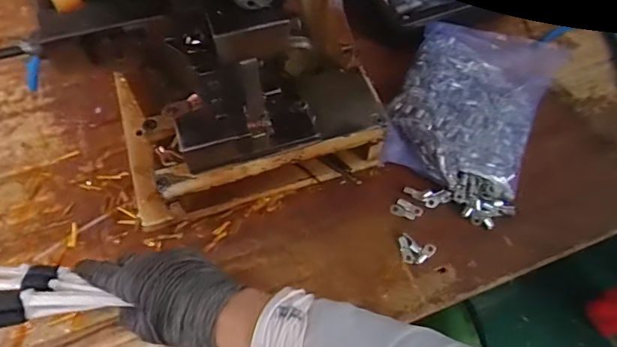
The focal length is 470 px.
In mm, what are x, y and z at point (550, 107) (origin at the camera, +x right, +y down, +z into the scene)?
(299, -81, 585)

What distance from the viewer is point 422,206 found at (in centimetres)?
52.6

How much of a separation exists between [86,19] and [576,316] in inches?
45.51

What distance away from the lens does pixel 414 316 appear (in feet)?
1.558

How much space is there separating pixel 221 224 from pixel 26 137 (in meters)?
0.271

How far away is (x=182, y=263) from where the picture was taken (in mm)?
399

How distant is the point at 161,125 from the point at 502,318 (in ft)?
3.512

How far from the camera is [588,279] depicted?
1.126 metres

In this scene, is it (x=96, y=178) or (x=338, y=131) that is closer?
(x=338, y=131)

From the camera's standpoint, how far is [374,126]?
19.13 inches

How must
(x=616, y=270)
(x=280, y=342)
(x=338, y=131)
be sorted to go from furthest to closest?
(x=616, y=270), (x=338, y=131), (x=280, y=342)

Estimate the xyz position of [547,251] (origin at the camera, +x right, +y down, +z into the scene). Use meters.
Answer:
(0.250, 0.082, 0.496)

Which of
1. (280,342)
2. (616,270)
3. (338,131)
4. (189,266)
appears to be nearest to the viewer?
(280,342)

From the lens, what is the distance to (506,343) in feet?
3.856

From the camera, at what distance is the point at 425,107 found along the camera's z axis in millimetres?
545

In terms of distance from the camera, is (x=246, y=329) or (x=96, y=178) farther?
(x=96, y=178)

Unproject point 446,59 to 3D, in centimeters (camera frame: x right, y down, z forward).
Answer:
(17.1, -14.0, 58.3)

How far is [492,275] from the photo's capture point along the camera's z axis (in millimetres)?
482

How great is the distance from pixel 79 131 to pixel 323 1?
0.332 metres

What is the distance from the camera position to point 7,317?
38.4 centimetres

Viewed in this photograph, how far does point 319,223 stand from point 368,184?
73 mm

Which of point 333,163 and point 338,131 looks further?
point 333,163

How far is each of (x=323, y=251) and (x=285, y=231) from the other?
4.7cm
